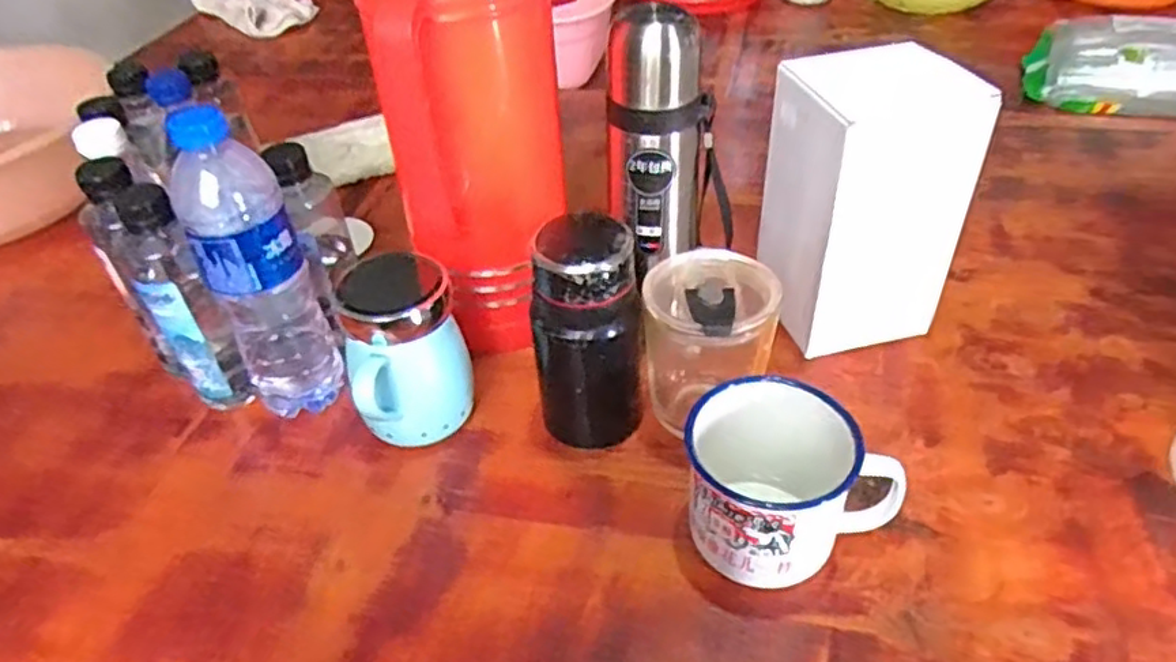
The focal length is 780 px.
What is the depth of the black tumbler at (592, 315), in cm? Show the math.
Edges: (586, 210), (585, 448)
True span ~ 15.9 cm
Span in the image = sqrt((586 - 585)**2 + (448 - 210)**2) = 238 px
Distance from the camera = focal length * true span / span in the image = 780 * 15.9 / 238 = 52.1 cm
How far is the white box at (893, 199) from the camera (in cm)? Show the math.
Edges: (877, 46), (877, 344)
True span ~ 22.4 cm
Span in the image = 344 - 46 = 298 px
Distance from the camera = focal length * true span / span in the image = 780 * 22.4 / 298 = 58.6 cm
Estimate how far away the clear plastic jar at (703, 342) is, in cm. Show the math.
Edges: (680, 253), (680, 437)
True span ~ 12.5 cm
Span in the image = 437 - 253 = 184 px
Distance from the camera = focal length * true span / span in the image = 780 * 12.5 / 184 = 53.0 cm
